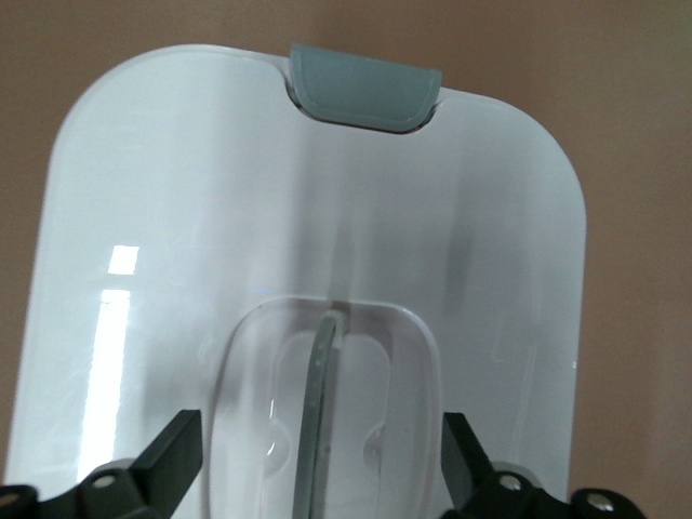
(1) Camera distance of point (451,316) (m)? Round it.
Solution: 0.20 m
(2) How far back from the lens is point (244,220) (m)? Round it.
Solution: 0.19 m
(3) Estimate how far from the lens point (438,302) is. Report lengths in m. Round it.
Solution: 0.20 m
(4) Along the viewing direction, how far away is point (304,270) (m)? Round it.
Solution: 0.19 m
(5) Tell me the distance from the viewpoint to point (293,187). Report lengths in m. Round it.
Solution: 0.19 m
(6) What's the z-distance of point (476,287) from the camera (m)? Round it.
Solution: 0.20 m
